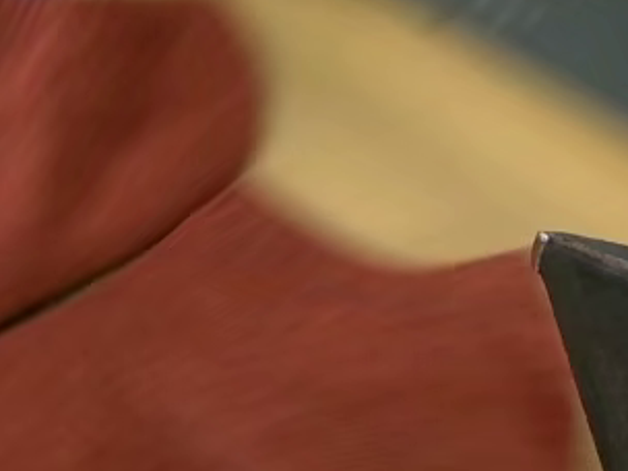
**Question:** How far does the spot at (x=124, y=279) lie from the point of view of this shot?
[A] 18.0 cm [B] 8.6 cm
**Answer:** A

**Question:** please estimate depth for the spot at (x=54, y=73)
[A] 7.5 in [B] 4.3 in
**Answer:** A

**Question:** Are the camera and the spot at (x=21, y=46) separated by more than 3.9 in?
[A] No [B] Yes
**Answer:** B

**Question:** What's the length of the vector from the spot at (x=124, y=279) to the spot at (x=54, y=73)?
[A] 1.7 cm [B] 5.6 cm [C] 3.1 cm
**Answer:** B

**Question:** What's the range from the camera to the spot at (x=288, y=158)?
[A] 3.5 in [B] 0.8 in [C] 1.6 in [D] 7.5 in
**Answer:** D

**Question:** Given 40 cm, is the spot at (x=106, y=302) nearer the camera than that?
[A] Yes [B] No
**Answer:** A

